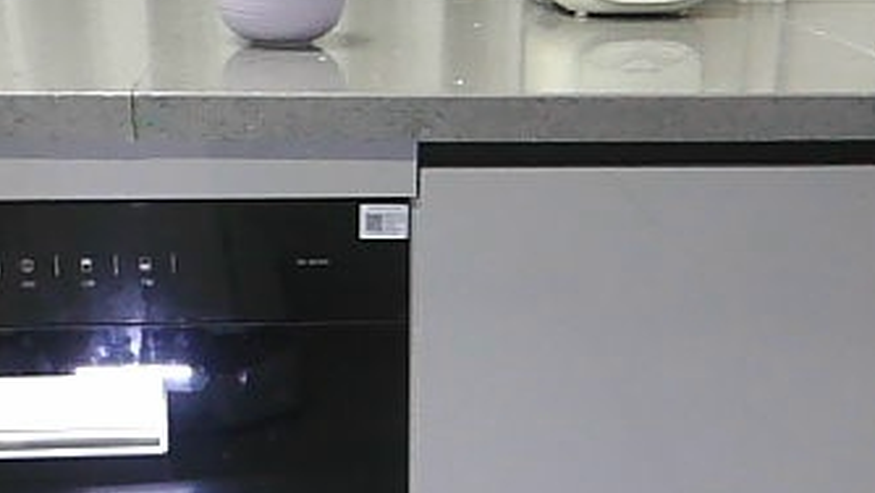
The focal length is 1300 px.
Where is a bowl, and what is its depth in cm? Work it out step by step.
Location: (276, 9)
Opposite edges: (218, 10), (341, 10)
Size in pixels = 341 − 218 = 123 px
Actual size ≈ 11.5 cm
Distance from the camera = focal length × actual size ÷ size in pixels = 1300 × 11.5 ÷ 123 = 121.5 cm
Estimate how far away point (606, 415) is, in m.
1.164
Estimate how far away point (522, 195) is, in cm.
106.7
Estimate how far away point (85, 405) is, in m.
1.107
